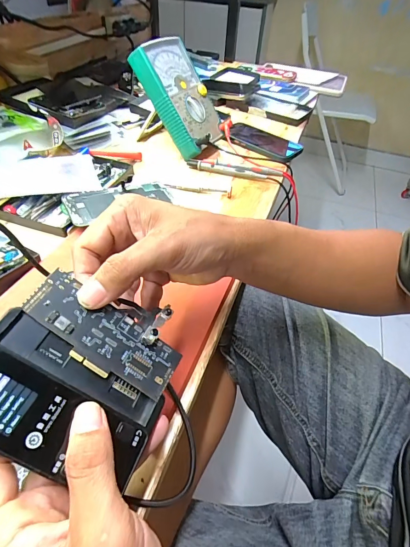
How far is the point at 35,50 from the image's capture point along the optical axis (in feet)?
2.43

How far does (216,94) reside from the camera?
2.441 feet

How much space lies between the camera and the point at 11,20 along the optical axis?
66.6 centimetres

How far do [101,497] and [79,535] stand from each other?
1.4 cm

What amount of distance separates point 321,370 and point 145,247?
0.29 meters

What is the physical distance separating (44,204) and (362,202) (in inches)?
75.27

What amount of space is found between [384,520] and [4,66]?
0.86m

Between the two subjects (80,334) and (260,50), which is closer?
(80,334)

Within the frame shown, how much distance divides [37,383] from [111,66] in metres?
0.93

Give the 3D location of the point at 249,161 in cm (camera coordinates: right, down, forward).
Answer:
(7.4, -18.6, 53.4)

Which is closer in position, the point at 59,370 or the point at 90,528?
the point at 90,528

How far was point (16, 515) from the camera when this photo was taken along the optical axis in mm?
145

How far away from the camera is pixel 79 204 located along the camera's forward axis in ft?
1.32

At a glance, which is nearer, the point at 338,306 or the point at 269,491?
the point at 338,306

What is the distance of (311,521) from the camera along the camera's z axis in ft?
1.18

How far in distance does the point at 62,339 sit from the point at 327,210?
1794 millimetres

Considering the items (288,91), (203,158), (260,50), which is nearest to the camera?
(203,158)

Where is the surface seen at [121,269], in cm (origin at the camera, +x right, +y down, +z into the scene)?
(-5.0, -0.3, 19.4)

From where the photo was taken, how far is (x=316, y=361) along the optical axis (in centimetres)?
39.4

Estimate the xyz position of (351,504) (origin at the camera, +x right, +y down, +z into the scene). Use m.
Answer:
(0.159, 0.250, 0.351)

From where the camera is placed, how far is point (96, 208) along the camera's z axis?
0.40 metres

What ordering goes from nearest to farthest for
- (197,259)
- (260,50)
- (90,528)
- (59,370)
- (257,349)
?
(90,528)
(59,370)
(197,259)
(257,349)
(260,50)

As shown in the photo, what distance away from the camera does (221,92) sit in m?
0.74
